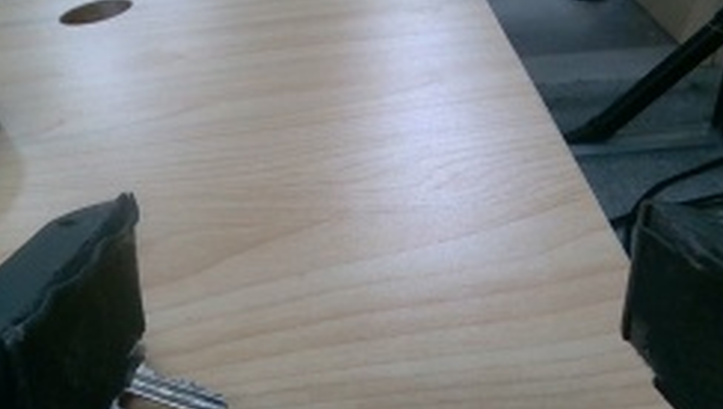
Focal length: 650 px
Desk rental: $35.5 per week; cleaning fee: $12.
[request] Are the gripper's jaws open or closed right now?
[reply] Open
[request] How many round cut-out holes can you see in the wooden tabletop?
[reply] There is one hole visible in the tabletop.
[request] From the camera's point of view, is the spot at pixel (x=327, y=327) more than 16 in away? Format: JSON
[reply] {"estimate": false}
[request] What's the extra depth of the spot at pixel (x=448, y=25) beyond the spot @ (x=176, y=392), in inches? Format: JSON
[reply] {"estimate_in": 7.3}
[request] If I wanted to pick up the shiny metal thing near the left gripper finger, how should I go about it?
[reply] Pinch it gently from the sides
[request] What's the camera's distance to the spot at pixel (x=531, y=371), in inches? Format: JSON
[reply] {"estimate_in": 6.2}
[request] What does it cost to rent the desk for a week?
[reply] $35.5
